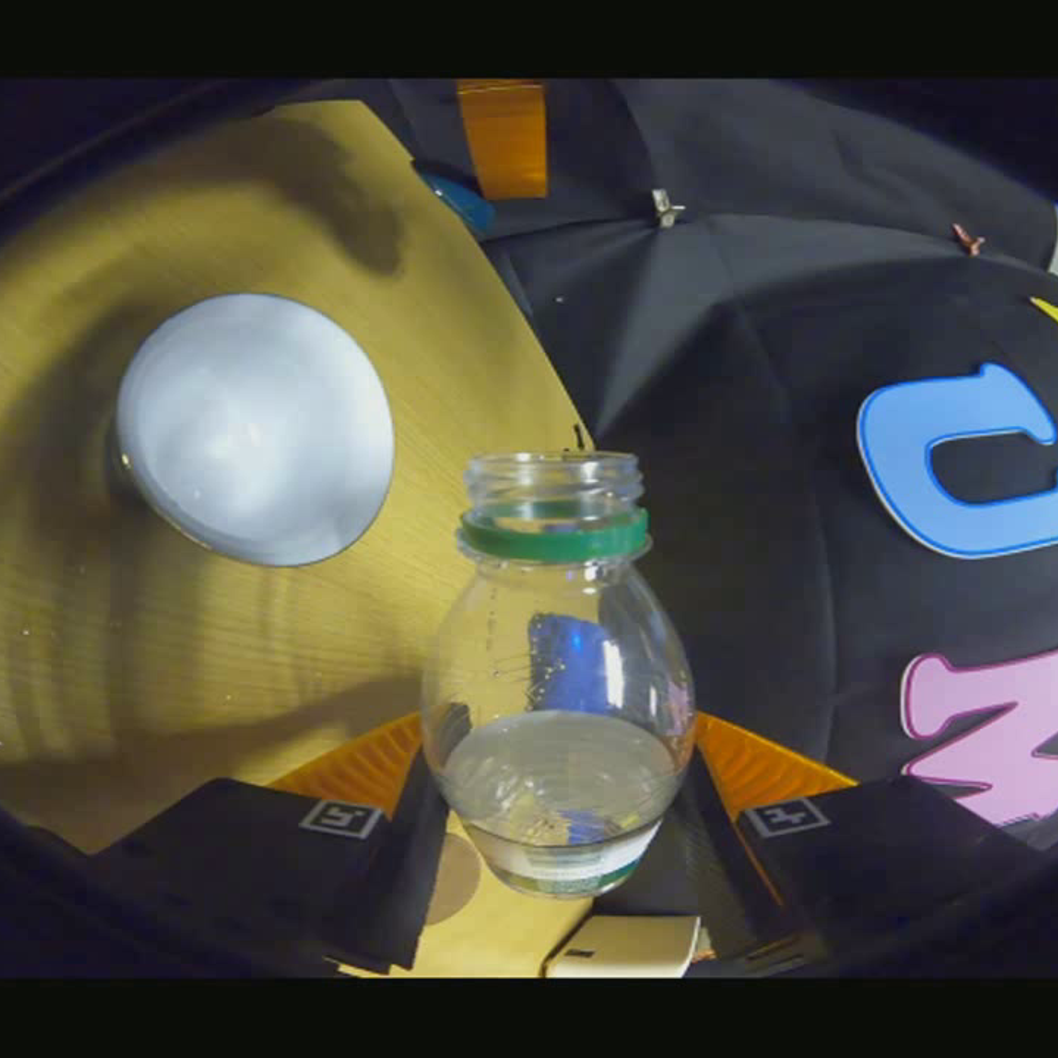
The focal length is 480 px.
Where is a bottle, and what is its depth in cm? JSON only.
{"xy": [560, 685], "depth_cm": 8.9}
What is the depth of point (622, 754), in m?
0.091
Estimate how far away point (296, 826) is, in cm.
6.7
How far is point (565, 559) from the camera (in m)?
0.085
